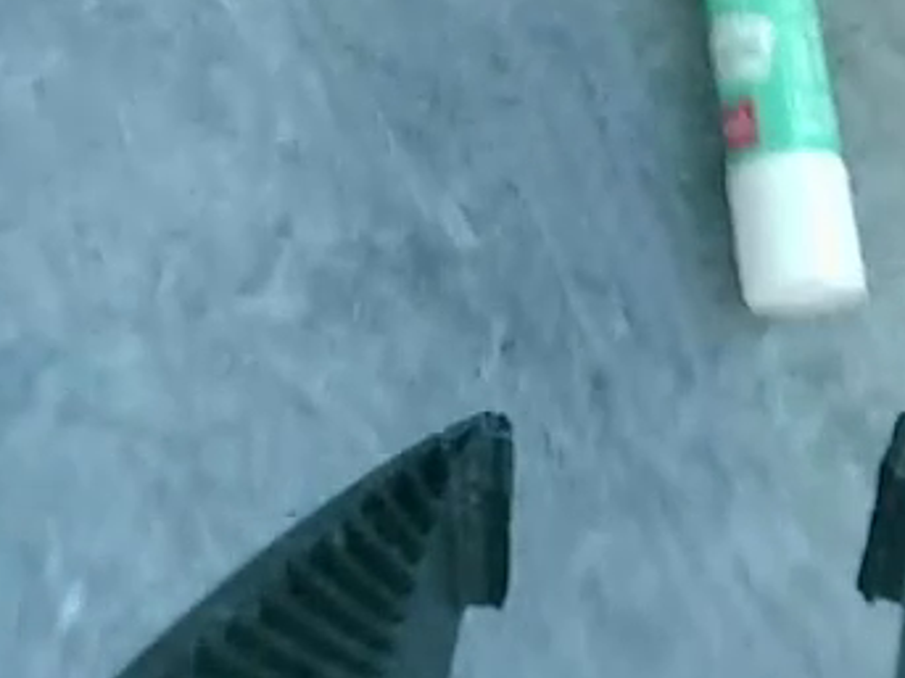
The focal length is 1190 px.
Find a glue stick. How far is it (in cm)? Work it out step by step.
Position in the image: (777, 77)
Edge pixels: (716, 86), (828, 67)
Apparent span = √((828 - 716)² + (86 - 67)²) = 114 px
Actual span ≈ 1.9 cm
Distance from the camera = focal length · actual span / apparent span = 1190 · 1.9 / 114 = 19.8 cm
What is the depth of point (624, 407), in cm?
20.0
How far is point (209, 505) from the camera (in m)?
0.192
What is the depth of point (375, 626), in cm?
9.6
